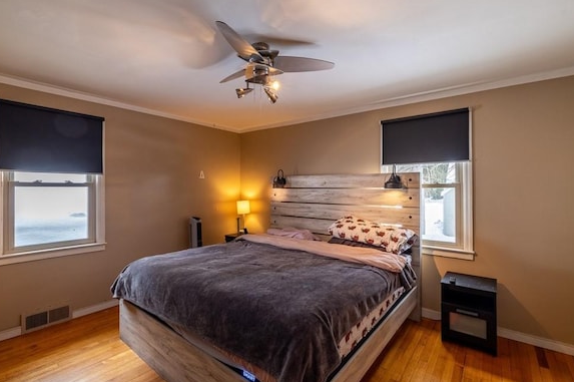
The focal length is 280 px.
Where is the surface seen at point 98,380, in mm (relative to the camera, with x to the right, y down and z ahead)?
(-1417, 1424, 2057)

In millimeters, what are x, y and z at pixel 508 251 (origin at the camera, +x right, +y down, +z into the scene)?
(2127, 578, 2686)

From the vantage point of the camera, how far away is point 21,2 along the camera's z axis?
5.10 ft

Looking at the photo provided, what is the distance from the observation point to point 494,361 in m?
2.32

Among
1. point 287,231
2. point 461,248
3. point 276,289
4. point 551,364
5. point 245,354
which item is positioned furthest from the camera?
point 287,231

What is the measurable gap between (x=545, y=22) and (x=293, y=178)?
2.97 meters

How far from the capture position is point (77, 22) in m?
1.74

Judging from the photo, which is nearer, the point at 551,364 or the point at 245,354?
the point at 245,354

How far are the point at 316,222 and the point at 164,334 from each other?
2316 millimetres

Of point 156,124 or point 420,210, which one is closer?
point 420,210

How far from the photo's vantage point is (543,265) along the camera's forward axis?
2.53 m

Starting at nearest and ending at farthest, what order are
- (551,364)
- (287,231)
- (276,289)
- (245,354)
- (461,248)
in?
(245,354)
(276,289)
(551,364)
(461,248)
(287,231)

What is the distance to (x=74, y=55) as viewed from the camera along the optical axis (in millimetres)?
2173

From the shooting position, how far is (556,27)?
6.00 feet

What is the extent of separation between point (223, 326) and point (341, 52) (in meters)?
2.11

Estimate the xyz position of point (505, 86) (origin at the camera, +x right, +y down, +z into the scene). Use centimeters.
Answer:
(210, -100, 270)

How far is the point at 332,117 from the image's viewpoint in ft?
12.6

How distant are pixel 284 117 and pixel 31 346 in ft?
12.4

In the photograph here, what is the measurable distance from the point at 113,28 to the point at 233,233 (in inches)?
137

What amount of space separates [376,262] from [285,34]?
191 centimetres

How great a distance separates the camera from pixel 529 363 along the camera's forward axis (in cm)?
230

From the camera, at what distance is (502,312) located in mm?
2711

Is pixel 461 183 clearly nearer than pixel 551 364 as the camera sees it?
No
